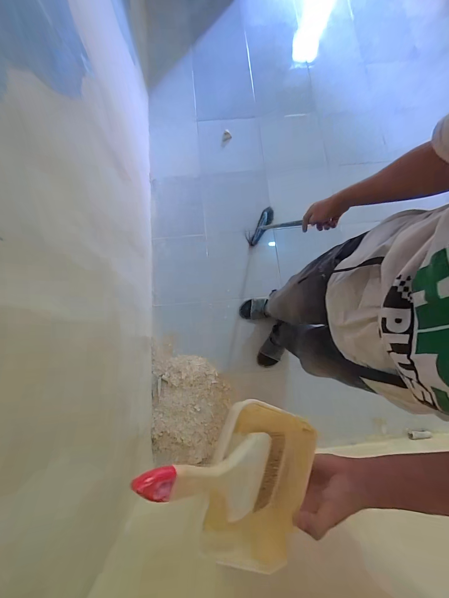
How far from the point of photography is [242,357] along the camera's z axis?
1252 millimetres

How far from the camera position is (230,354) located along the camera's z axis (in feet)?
4.12

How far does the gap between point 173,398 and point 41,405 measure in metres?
0.53

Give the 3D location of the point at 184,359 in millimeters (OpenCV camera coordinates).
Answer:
(-206, 309, 1238)

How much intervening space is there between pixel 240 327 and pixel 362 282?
893 millimetres

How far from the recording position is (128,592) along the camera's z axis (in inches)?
22.39

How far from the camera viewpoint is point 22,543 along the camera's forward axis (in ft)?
1.99

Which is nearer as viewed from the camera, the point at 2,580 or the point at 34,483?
the point at 2,580

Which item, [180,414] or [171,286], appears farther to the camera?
[171,286]

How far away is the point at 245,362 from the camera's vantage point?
4.090 ft

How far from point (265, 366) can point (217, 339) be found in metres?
0.28

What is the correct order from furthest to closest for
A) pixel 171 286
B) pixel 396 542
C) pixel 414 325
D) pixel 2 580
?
pixel 171 286
pixel 396 542
pixel 2 580
pixel 414 325

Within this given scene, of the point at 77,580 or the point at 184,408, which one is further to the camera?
the point at 184,408

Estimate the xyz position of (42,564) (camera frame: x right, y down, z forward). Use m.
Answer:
(-0.440, 0.645, 0.586)

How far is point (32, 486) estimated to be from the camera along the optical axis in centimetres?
70.7

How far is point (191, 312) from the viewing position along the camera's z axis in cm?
126.0

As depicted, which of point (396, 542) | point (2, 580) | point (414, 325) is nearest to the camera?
point (414, 325)

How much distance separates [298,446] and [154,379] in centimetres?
101.1

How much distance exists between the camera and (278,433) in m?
0.34

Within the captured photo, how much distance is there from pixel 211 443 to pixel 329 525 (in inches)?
39.74

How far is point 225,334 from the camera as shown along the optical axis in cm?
126.1

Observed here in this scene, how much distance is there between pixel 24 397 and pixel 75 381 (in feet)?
0.52

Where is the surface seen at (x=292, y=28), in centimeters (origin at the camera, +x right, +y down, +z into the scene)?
(50.0, -198.8, 177.5)
